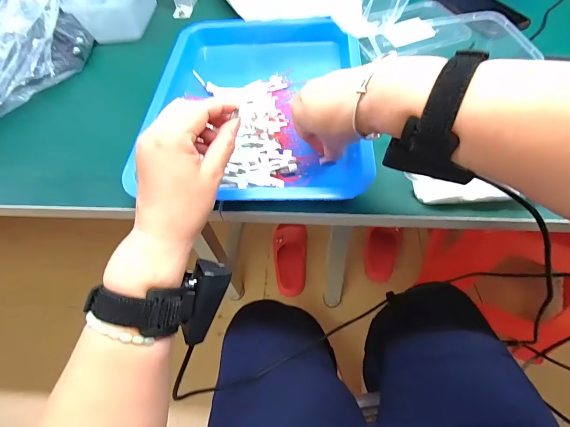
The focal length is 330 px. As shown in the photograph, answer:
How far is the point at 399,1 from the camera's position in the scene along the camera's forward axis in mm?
459

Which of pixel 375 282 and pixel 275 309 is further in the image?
pixel 375 282

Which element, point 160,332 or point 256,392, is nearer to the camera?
point 160,332

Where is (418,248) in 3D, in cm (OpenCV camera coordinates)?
(44.0, 11.4, 110.0)

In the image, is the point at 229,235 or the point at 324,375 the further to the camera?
the point at 229,235

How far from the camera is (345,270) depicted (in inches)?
41.17

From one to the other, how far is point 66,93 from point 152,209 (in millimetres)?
469

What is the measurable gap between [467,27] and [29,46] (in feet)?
2.06

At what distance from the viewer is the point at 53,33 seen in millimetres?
468

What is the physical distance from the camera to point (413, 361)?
1.642 ft

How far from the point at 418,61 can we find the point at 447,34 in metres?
0.36

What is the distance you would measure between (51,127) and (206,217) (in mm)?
489

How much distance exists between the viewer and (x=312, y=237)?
107.9 cm

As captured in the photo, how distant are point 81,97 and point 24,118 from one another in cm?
9.5

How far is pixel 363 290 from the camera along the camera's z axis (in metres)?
1.03

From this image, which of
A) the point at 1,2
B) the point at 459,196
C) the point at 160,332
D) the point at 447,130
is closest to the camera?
the point at 447,130

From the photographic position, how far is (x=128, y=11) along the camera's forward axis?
51.3 centimetres

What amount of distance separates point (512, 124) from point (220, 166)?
0.20 meters

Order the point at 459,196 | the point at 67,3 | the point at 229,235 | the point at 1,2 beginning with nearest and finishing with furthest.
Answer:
1. the point at 459,196
2. the point at 1,2
3. the point at 67,3
4. the point at 229,235

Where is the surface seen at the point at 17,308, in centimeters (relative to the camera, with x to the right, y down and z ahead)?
(-95.3, 33.7, 121.8)

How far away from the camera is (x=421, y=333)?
1.700 ft

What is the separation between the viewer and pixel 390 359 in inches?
20.85

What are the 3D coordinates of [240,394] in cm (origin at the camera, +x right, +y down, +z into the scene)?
(-6.3, 26.0, 49.7)
